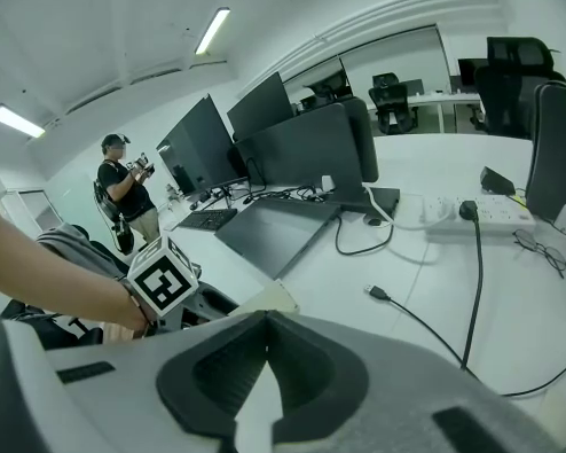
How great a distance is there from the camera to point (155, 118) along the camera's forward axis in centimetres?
283.3

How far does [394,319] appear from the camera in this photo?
211 millimetres

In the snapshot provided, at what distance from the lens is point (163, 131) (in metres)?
3.00

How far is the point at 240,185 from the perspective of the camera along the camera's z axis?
1039 mm

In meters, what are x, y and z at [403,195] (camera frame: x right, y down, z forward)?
(0.321, -0.081, 0.411)

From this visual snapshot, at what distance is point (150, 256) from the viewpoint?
168 millimetres

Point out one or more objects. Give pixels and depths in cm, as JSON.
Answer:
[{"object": "case", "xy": [272, 297], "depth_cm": 28.7}]

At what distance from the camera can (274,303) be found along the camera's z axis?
280mm

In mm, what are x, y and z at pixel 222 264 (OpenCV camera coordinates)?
(-170, 109, 465)

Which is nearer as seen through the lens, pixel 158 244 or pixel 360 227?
pixel 158 244

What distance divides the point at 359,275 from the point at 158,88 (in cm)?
502.0

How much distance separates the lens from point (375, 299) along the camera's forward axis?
0.808 ft

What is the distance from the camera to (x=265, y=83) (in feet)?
2.13

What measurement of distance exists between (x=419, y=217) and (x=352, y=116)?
290mm

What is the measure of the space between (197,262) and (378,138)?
1072mm

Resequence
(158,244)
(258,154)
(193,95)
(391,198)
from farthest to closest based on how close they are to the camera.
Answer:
(193,95) → (258,154) → (391,198) → (158,244)

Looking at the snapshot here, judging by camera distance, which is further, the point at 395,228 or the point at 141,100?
the point at 141,100

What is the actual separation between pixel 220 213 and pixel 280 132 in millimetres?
428
